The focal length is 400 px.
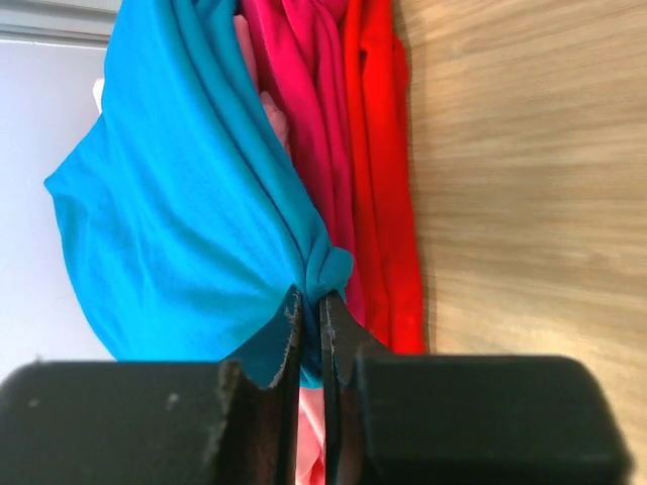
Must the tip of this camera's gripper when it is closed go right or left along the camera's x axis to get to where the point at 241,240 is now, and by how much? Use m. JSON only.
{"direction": "left", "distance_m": 0.030}

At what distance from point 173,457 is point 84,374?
11mm

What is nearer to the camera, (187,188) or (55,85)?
(187,188)

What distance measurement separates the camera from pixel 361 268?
0.163 m

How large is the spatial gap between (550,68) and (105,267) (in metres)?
0.252

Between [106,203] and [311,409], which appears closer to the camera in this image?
[311,409]

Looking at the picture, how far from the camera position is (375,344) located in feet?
0.300

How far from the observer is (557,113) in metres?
0.120

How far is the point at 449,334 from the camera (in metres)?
0.170

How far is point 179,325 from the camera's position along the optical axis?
0.624 ft

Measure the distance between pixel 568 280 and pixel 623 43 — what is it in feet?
0.228

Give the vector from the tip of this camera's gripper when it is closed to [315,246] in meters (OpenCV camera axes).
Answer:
(0.000, -0.018, -0.007)

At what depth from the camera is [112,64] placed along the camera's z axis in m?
0.190

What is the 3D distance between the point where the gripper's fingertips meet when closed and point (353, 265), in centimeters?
1.8

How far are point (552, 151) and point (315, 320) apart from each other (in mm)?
93

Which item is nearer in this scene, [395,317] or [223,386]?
[223,386]

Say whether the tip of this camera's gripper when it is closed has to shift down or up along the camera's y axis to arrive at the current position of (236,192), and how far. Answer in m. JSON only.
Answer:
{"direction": "up", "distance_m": 0.038}

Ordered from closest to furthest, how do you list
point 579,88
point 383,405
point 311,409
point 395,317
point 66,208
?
point 383,405
point 579,88
point 311,409
point 395,317
point 66,208

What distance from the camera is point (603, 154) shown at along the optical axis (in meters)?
0.114

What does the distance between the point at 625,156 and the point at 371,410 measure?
118mm

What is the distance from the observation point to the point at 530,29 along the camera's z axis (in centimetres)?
12.0

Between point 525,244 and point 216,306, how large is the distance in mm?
124

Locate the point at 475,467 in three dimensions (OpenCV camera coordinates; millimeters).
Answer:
(11, 16, 29)

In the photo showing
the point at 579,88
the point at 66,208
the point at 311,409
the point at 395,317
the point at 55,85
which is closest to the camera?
the point at 579,88

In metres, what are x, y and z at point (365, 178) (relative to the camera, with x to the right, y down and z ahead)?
(0.016, -0.026, 0.157)

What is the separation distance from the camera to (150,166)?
0.186m

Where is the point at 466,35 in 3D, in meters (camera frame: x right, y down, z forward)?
(0.048, -0.071, 0.134)
